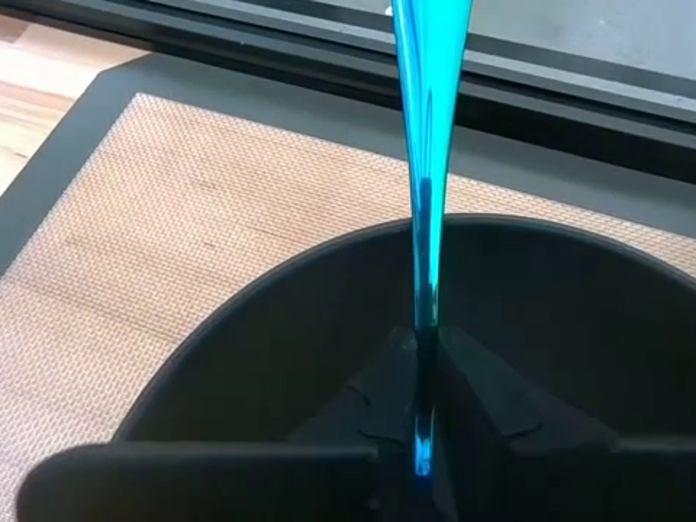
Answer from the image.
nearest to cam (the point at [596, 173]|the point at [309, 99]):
point at [596, 173]
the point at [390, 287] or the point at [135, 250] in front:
point at [390, 287]
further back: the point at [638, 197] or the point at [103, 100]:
point at [103, 100]
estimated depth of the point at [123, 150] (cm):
22.5
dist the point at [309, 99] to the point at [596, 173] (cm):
13.4
